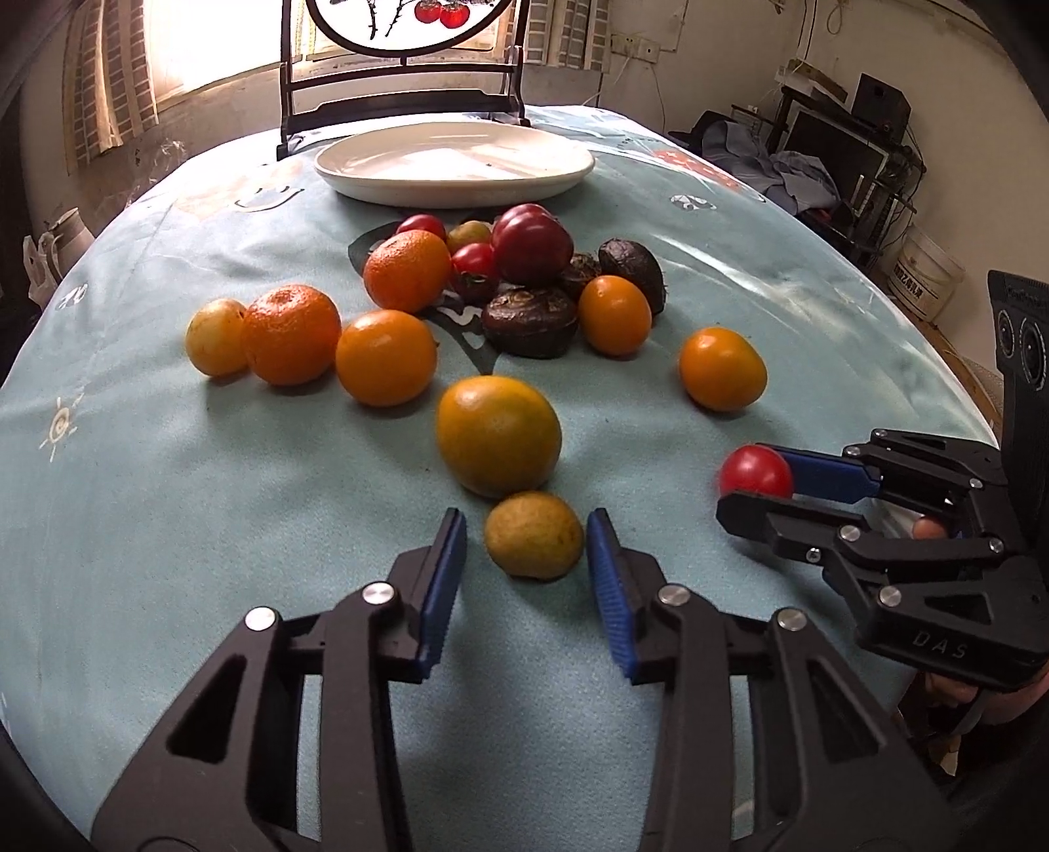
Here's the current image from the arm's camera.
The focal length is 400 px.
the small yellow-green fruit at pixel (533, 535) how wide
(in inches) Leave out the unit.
1.1
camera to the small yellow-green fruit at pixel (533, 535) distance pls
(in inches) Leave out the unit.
4.2
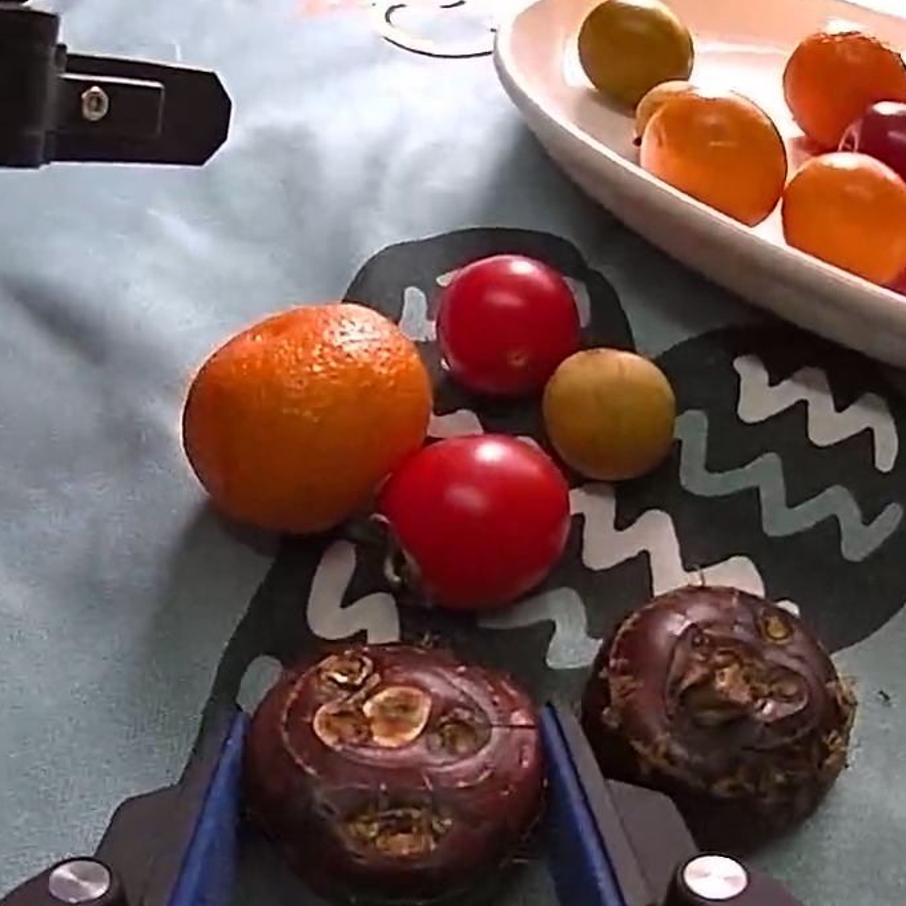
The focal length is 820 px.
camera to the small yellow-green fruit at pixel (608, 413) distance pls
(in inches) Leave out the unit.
5.7
